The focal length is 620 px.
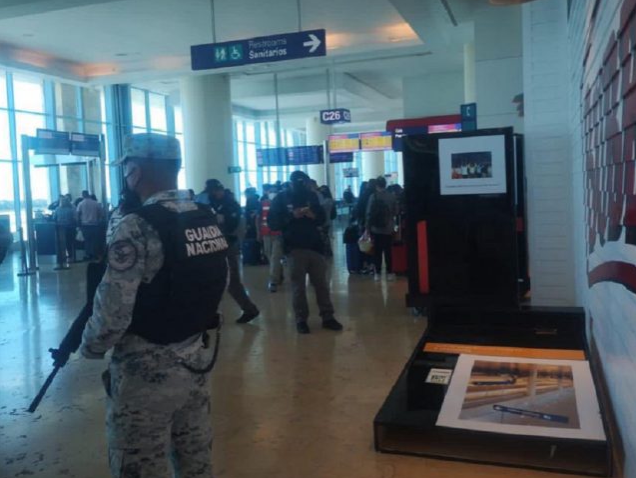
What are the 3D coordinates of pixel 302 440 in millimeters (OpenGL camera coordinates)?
(-88, -1118, -3444)

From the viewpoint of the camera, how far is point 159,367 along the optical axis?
2.05 metres

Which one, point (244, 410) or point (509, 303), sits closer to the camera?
point (244, 410)

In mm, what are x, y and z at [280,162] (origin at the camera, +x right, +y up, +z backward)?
(-1307, 2639, -21475)

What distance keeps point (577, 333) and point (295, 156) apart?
704 inches

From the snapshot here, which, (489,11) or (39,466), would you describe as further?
(489,11)

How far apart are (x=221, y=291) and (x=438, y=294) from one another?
135 inches

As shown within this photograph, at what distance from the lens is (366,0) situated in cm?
1083

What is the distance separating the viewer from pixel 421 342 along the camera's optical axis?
4214mm

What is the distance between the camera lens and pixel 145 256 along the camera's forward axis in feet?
6.51

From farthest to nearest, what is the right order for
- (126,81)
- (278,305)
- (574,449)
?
(126,81), (278,305), (574,449)

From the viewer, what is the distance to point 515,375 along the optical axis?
3484 millimetres

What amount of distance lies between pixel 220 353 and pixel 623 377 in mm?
3583

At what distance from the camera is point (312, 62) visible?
14596 mm

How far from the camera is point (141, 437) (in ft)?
6.66

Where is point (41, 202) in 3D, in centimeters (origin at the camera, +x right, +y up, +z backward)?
(-777, 102, -1766)

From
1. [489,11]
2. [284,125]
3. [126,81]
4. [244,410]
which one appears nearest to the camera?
[244,410]

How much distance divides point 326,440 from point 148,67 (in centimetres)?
1405

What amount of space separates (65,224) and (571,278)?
1076cm

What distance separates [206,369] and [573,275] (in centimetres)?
421

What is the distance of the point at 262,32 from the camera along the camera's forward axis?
1278 cm

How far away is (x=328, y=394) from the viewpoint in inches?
165

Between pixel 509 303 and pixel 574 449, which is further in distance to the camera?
pixel 509 303
